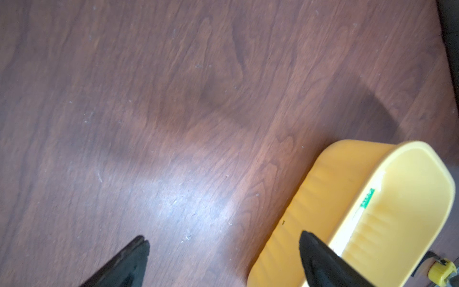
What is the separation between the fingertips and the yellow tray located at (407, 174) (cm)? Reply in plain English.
Distance is 23.6 centimetres.

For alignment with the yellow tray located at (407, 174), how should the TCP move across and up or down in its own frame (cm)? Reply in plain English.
You'd move 21.5 centimetres to the right and 2.8 centimetres down.

